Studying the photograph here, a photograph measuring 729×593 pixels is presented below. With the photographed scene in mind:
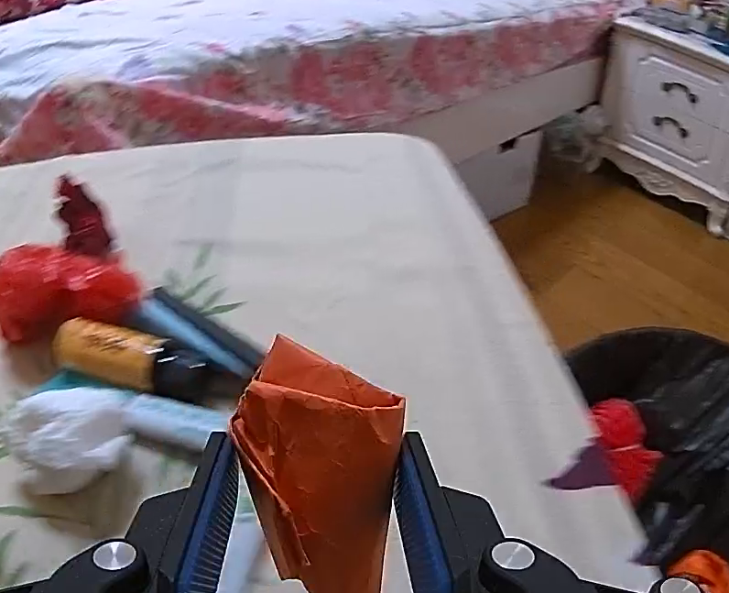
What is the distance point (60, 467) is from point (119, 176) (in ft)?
0.873

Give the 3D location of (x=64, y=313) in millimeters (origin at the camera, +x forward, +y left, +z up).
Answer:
(232, 136, -7)

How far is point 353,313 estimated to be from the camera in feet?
0.885

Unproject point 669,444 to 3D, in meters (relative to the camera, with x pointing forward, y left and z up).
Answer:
(0.362, -0.227, -0.106)

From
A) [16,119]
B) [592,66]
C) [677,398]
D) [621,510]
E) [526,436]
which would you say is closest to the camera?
[621,510]

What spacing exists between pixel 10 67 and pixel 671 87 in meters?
1.713

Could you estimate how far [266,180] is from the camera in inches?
14.65

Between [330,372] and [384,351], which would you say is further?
[384,351]

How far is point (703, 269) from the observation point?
143.1 cm

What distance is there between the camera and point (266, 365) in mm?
115

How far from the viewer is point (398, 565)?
17.3 centimetres

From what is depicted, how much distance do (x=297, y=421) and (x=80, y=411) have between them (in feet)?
0.354

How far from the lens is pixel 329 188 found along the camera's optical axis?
0.364 meters

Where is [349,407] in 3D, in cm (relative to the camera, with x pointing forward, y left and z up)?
(10.9, 0.3, -2.2)

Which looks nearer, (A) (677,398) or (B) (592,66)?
(A) (677,398)

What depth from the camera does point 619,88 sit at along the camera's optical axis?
1589mm

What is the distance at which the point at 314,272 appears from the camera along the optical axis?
29.4cm

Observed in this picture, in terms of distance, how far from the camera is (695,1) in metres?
1.511

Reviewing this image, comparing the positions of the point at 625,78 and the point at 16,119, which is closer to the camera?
the point at 16,119

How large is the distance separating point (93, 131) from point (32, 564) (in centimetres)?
51.0

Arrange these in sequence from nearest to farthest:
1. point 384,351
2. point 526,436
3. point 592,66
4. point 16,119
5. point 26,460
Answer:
point 26,460 < point 526,436 < point 384,351 < point 16,119 < point 592,66

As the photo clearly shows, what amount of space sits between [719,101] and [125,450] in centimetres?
178.4

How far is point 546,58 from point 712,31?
2.426 ft
